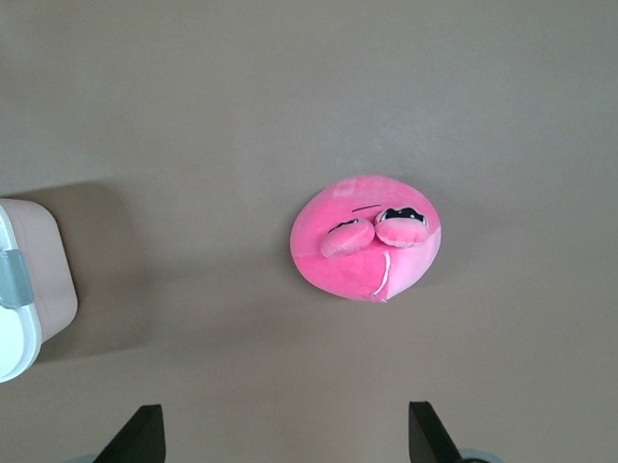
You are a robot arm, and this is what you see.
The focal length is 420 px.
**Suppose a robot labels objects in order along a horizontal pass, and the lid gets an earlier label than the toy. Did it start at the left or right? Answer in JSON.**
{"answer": "left"}

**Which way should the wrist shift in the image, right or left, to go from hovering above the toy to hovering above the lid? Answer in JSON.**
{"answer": "left"}

